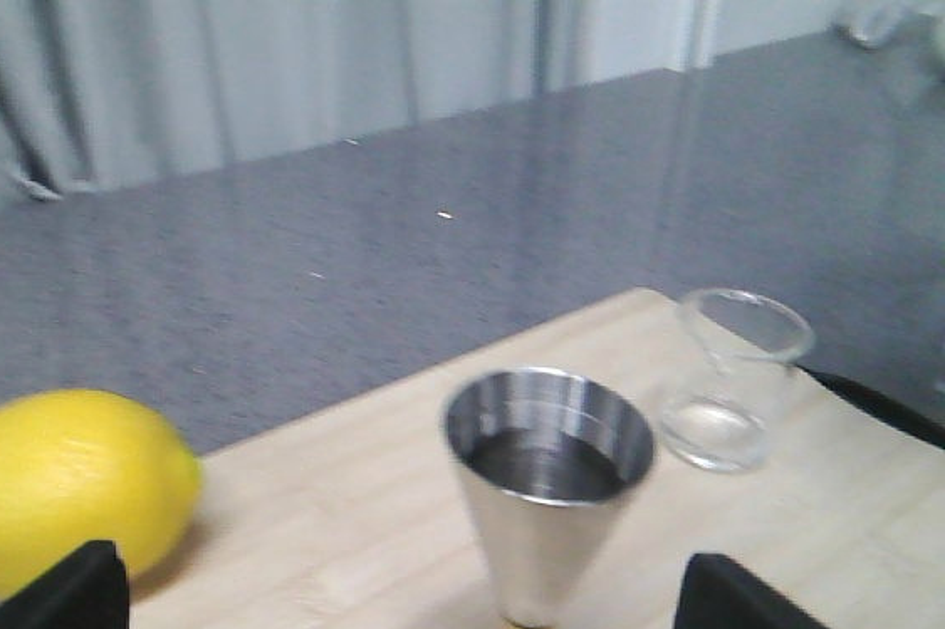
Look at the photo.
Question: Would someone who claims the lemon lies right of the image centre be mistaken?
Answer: yes

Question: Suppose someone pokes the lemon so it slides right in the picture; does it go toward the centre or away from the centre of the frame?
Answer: toward the centre

